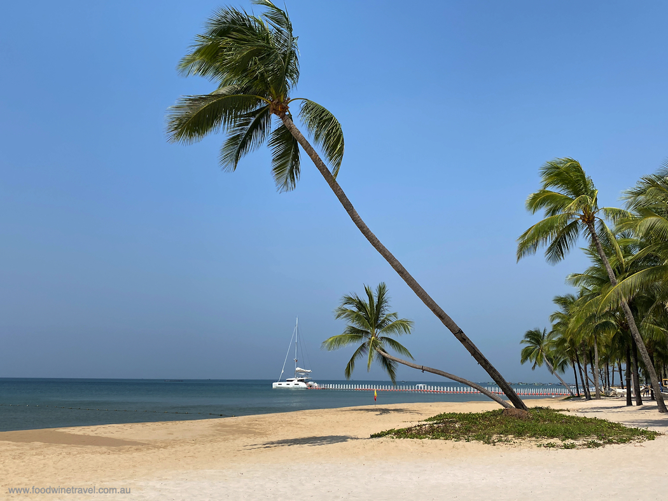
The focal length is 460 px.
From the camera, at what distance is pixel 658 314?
19484 mm

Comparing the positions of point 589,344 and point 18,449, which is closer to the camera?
point 18,449

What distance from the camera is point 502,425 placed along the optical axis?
444 inches

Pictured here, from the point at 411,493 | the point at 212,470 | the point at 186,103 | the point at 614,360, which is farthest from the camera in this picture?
the point at 614,360

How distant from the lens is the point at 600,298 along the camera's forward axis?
56.6 feet

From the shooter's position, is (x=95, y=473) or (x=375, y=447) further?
(x=375, y=447)

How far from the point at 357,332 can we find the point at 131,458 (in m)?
14.9

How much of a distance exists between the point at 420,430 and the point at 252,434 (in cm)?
689

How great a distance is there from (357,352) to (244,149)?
15.5 meters

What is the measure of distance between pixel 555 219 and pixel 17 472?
16159 millimetres

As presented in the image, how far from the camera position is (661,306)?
17.1 m

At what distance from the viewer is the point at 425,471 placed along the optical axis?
7852 mm

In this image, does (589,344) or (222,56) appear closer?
(222,56)

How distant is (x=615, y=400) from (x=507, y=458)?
1147 inches

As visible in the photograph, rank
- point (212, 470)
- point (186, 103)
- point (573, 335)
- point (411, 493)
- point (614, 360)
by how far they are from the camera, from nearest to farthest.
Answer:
point (411, 493)
point (212, 470)
point (186, 103)
point (573, 335)
point (614, 360)

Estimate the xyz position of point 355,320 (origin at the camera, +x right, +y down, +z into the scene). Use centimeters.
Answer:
(117, 373, 2450)

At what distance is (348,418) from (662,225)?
1491 centimetres

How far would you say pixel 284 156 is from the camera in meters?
12.6

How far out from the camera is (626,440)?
32.7 feet

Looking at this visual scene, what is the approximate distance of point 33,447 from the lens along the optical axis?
13133 millimetres

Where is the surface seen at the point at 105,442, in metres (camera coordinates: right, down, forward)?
(-7.28, 6.12, 14.73)

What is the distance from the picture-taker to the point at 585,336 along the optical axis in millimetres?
25766

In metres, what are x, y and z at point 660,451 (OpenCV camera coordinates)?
(6.28, 3.87, 8.86)
